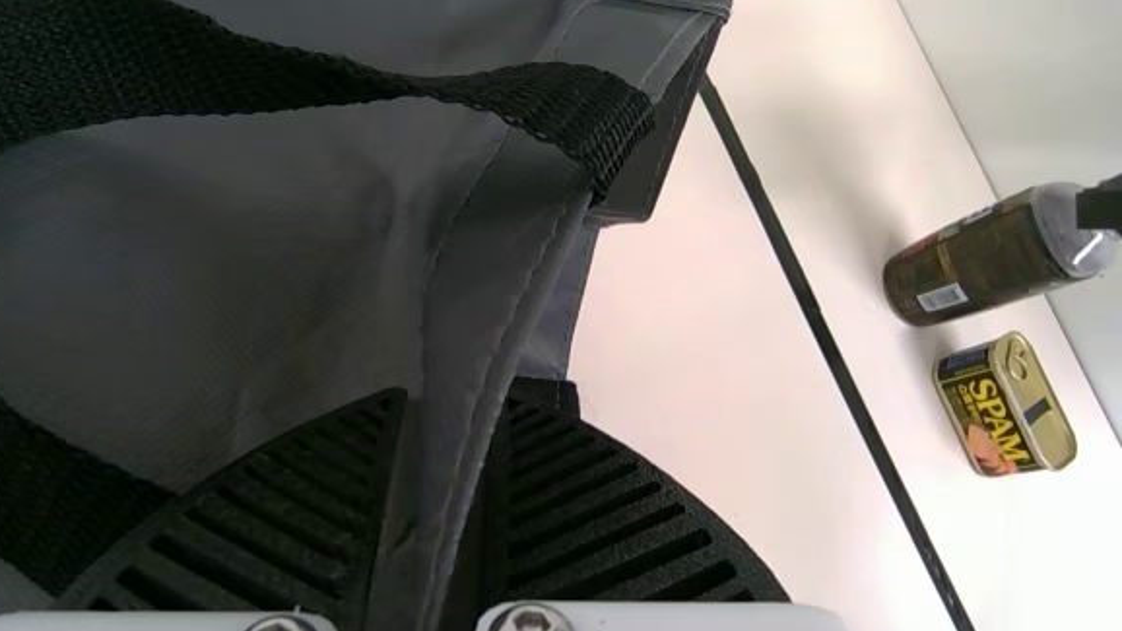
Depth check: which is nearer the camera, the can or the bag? the bag
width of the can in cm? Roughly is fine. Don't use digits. seven centimetres
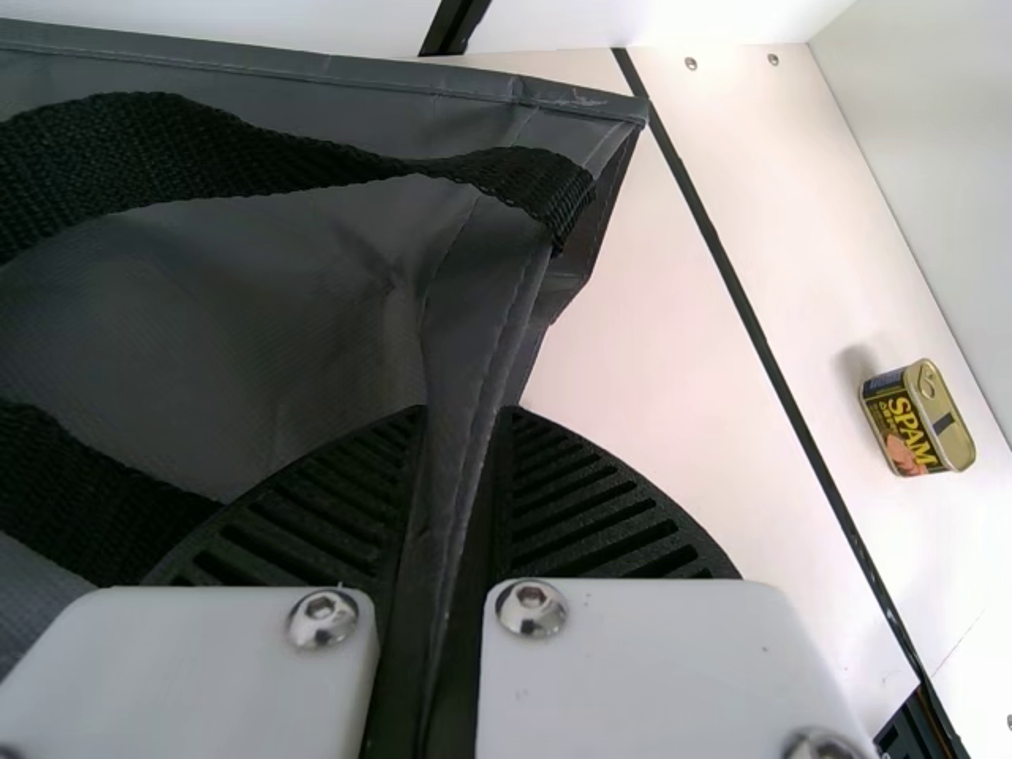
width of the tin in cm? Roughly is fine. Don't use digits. seven centimetres
